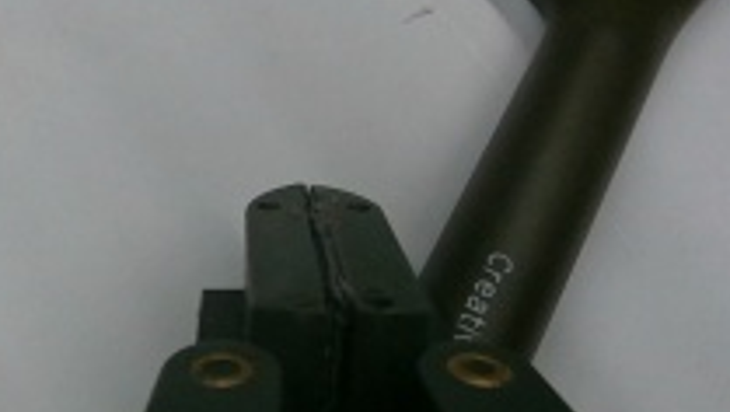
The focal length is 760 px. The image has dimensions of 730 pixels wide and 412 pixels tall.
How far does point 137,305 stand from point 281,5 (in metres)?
0.060

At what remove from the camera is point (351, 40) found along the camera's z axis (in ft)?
0.450

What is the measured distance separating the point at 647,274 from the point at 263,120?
68 mm

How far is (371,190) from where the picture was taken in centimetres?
12.9

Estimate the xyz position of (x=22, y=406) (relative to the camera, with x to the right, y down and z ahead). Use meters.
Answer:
(-0.052, 0.031, 0.109)

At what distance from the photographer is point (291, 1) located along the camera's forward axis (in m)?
0.138

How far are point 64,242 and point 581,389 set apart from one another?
3.32 inches

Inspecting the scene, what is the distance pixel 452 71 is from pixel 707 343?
0.060m

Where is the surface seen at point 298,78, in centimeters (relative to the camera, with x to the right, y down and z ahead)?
(-1.2, -2.2, 13.3)

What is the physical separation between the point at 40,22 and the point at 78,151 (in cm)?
2.7

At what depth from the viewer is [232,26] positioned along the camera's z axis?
0.135m

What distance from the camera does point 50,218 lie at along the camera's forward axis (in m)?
0.118

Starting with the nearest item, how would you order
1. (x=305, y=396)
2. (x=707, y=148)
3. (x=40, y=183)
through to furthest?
1. (x=305, y=396)
2. (x=40, y=183)
3. (x=707, y=148)

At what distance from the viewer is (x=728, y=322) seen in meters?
0.131

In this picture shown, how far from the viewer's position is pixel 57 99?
125 mm

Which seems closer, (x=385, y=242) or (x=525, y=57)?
(x=385, y=242)

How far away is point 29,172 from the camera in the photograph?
0.394 feet

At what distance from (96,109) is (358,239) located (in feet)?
0.199

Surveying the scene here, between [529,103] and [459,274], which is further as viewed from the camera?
[529,103]

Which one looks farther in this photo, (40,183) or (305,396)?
(40,183)

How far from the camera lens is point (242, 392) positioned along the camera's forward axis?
0.068m

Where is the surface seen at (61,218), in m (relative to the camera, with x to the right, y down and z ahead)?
(-0.050, 0.002, 0.119)

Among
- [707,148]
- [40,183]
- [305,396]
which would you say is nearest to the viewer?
[305,396]
